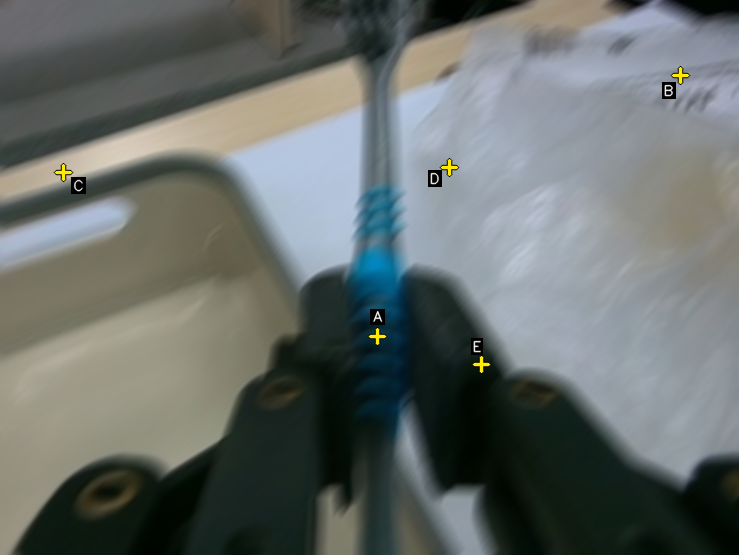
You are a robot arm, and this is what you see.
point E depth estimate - 0.078 meters
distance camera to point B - 0.369 meters
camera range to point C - 0.393 meters
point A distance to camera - 0.100 meters
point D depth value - 0.317 meters
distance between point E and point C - 0.426 meters
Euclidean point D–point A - 0.236 meters
